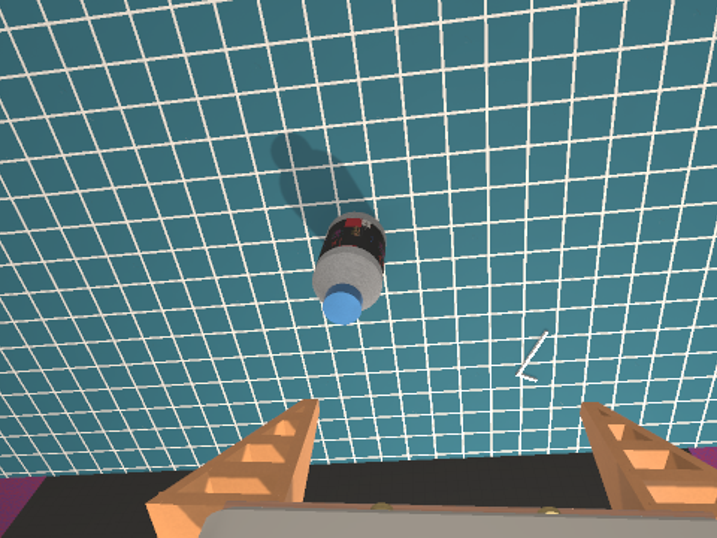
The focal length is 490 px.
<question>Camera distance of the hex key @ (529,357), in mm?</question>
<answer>530</answer>
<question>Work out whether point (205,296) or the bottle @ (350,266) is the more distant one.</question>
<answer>point (205,296)</answer>
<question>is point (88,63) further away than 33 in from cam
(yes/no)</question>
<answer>No</answer>
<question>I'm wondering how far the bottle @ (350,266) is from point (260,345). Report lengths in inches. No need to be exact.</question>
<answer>9</answer>
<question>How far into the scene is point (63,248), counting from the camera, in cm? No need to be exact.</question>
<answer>52</answer>
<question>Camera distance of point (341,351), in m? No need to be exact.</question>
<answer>0.55</answer>
